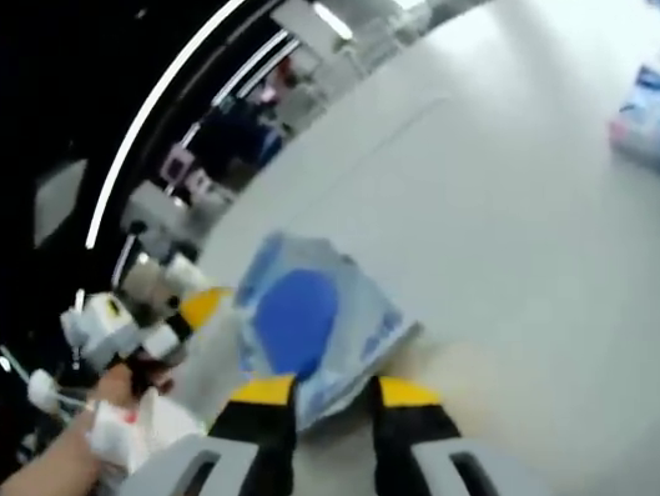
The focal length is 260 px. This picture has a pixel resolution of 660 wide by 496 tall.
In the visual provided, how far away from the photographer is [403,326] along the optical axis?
109 millimetres

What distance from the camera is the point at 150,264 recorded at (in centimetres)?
384.2

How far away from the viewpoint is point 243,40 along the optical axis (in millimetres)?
3871

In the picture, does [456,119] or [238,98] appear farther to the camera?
[238,98]

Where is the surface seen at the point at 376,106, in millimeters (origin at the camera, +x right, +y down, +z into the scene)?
(80, -247, 413)

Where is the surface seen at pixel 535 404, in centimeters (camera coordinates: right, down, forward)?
(7.6, 5.6, 6.2)

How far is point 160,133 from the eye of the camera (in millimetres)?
3995

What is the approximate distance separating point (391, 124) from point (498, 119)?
0.553 ft

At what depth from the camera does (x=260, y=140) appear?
1861mm

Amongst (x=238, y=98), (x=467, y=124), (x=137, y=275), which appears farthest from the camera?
(x=137, y=275)

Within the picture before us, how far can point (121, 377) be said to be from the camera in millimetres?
184

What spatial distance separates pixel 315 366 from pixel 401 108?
0.343 meters

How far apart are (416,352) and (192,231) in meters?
2.949

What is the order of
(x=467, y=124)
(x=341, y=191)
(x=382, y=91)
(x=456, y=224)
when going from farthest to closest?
(x=382, y=91) → (x=341, y=191) → (x=467, y=124) → (x=456, y=224)

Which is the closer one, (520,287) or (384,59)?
(520,287)

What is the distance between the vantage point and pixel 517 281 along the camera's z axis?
9.8cm

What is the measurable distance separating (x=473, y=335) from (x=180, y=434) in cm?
16.5

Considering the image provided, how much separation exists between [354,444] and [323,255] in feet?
0.437

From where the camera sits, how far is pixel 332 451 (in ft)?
0.356

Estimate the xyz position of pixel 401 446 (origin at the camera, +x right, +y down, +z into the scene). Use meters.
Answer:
(0.021, 0.057, 0.059)

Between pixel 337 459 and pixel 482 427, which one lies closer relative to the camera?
pixel 482 427

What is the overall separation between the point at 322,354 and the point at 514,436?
0.114 meters

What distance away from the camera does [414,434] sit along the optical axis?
0.209 feet
